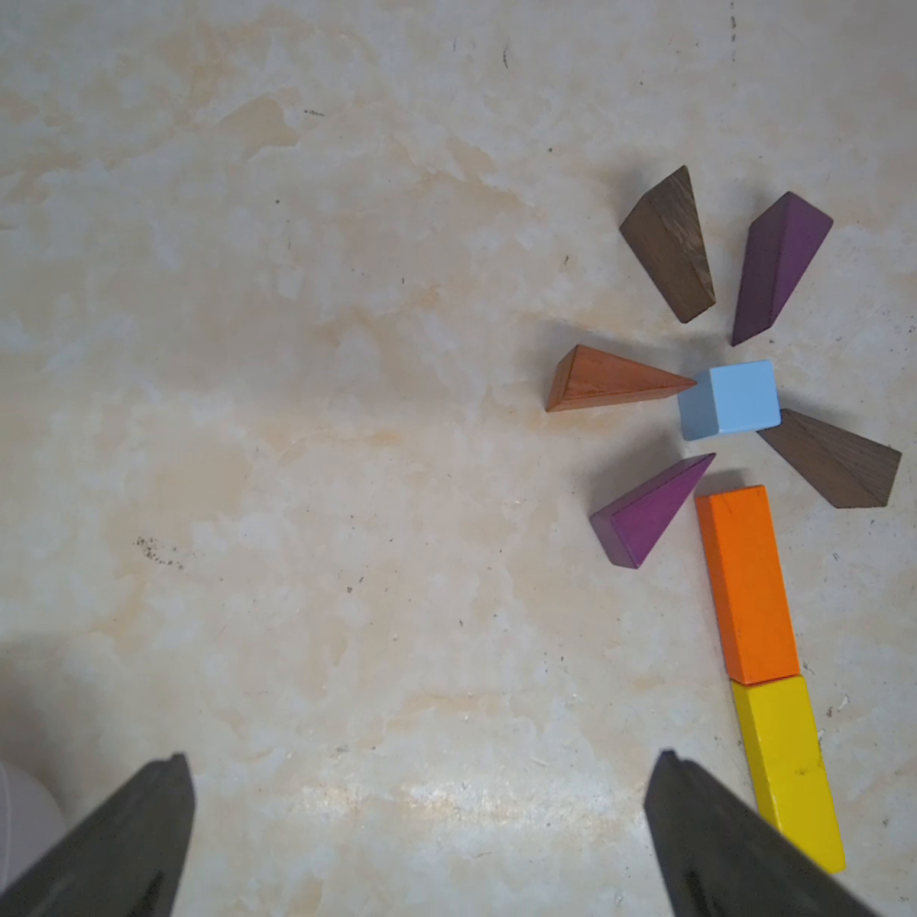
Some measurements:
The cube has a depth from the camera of 23.8 cm.
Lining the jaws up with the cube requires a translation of 15.0 cm right and 1.5 cm up.
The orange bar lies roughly 22.7 cm from the fingertips.
